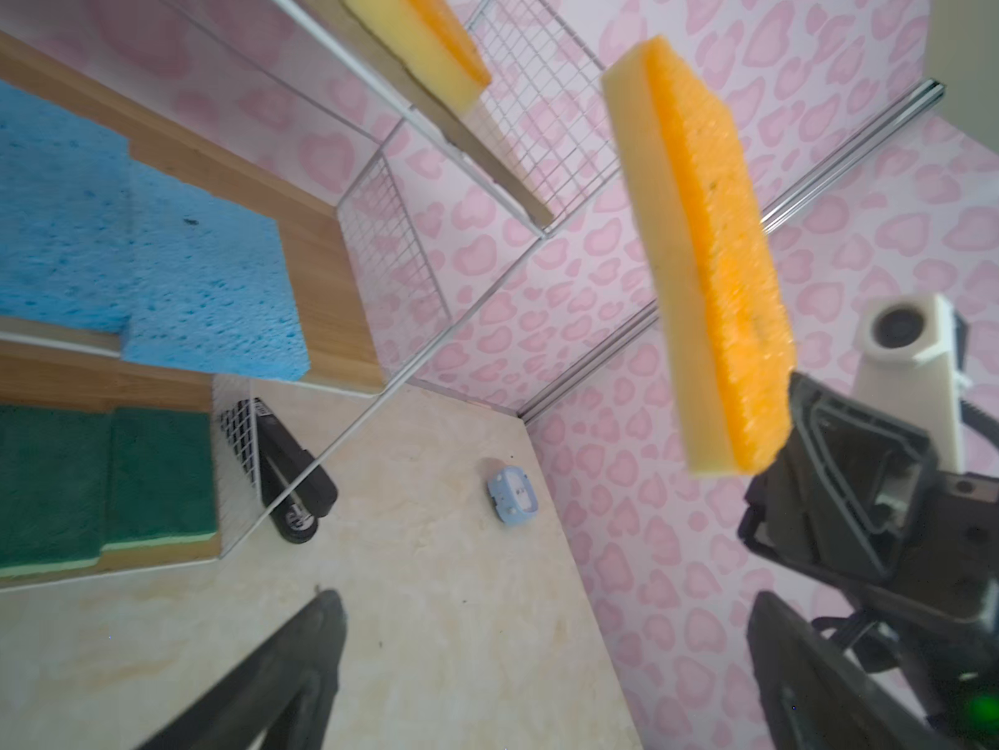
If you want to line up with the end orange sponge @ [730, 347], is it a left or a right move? Right.
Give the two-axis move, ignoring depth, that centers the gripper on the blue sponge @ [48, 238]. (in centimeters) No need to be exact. Left: 20 centimetres, up: 6 centimetres.
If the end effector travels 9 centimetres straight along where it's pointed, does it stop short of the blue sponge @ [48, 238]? Yes.
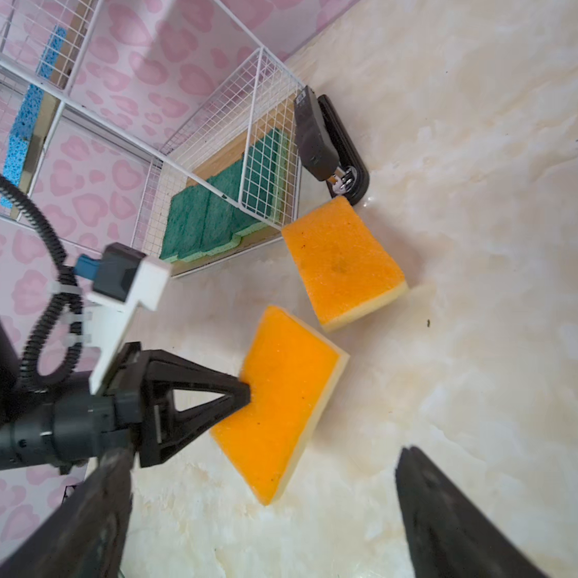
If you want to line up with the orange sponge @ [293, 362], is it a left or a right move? Right.
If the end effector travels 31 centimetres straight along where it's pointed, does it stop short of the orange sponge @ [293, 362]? No.
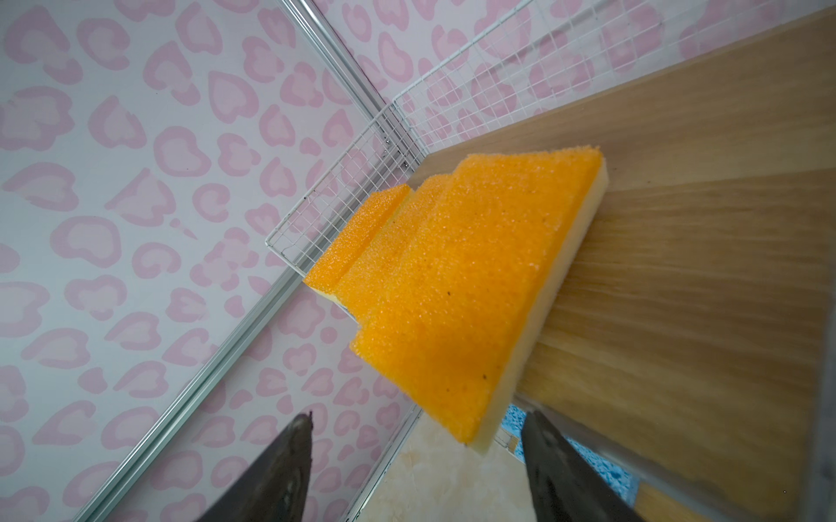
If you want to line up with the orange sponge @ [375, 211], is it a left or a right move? Left.
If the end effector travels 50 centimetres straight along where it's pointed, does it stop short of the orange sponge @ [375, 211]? No.
